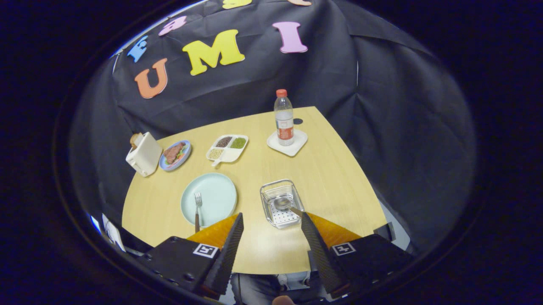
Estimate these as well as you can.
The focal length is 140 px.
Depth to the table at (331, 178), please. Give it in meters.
That's 0.376 m.
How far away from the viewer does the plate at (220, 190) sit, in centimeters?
38.6 cm, roughly.
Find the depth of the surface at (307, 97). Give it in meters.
About 0.803 m from the camera.
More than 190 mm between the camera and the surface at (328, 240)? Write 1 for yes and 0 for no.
0
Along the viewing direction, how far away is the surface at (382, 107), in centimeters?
Its depth is about 57.4 cm.
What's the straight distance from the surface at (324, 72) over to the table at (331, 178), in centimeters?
Roughly 75.3 cm in a straight line.
